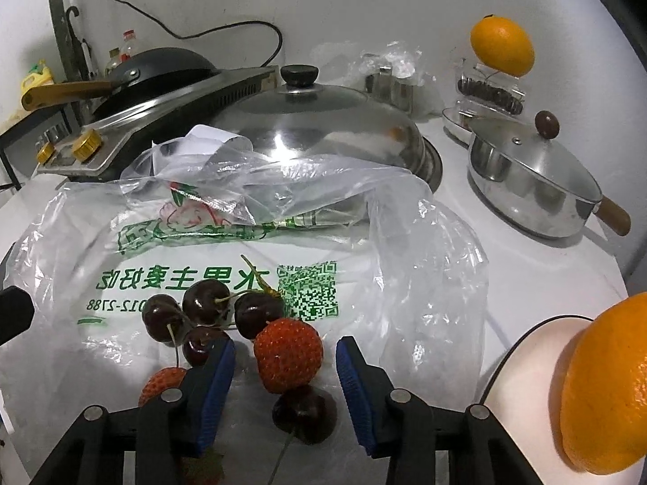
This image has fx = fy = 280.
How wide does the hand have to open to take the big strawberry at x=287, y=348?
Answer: 29 millimeters
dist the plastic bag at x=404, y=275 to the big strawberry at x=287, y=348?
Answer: 63 millimeters
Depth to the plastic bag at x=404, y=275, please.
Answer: 121 millimeters
